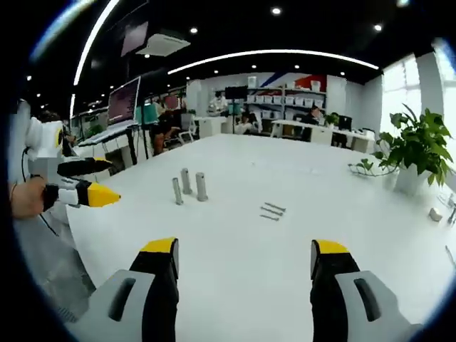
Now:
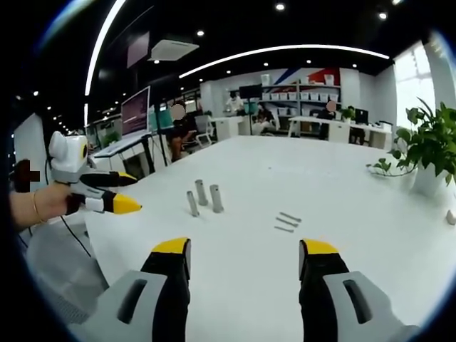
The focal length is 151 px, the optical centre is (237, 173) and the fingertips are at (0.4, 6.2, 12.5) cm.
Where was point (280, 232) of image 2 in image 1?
[265, 220]
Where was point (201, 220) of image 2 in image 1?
[186, 208]
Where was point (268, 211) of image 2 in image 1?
[253, 201]
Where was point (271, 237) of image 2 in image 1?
[256, 226]
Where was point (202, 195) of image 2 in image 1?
[187, 184]
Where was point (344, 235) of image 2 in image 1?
[329, 225]
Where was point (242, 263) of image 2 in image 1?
[229, 249]
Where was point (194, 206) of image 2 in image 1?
[178, 194]
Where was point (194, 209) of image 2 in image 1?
[179, 198]
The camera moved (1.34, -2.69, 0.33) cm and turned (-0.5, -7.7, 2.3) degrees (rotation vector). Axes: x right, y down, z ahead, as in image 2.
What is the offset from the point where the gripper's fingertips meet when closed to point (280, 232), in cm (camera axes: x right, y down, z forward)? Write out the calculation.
Same point in image 1: (265, 220)
Lens distortion: too large to triangulate
Depth ≈ 26.8 cm
Right of the camera ≈ 8.3 cm
Down from the camera ≈ 11.3 cm
From the fingertips = (right, down, depth) - fingertips = (8.3, 11.3, 26.8) - (0.4, 6.2, 12.5) = (7.9, 5.1, 14.3) cm
Between the fingers? no
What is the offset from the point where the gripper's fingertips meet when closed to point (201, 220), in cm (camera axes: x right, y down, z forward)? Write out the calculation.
Same point in image 1: (186, 208)
Lens distortion: small
Corrected for the turn = (186, 208) rotated by (0.5, 7.7, -2.3) degrees = (209, 207)
Disparity in y = 207 - 220 = -13 px
Pixels from centre = 207 - 173 = 34 px
Depth = (focal length × move down - pixels from centre × move ahead) / disparity = (151 × (-2.69) - 34 × 0.33) / (-13) = (-406.19 - 11.22) / (-13) = -417.41 / (-13) = 32.1 cm
Right of the camera ≈ -8.0 cm
Down from the camera ≈ 10.4 cm
From the fingertips = (right, down, depth) - fingertips = (-8.0, 10.4, 32.1) - (0.4, 6.2, 12.5) = (-8.4, 4.2, 19.6) cm
Between the fingers? no
